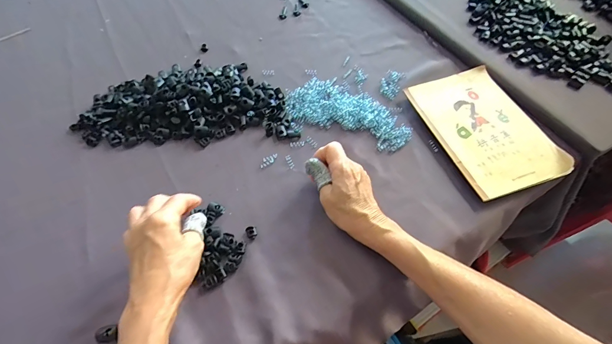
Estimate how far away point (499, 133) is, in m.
0.47
